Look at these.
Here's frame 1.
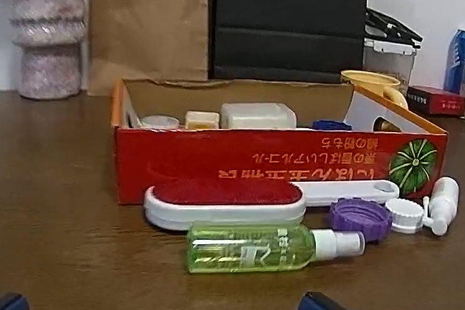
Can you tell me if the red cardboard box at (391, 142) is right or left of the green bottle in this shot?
right

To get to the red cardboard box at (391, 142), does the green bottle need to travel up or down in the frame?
up

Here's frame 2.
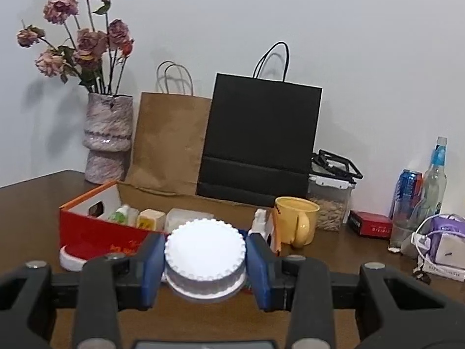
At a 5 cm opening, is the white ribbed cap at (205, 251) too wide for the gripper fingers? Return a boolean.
false

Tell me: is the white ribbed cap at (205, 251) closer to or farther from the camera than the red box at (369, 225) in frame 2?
closer

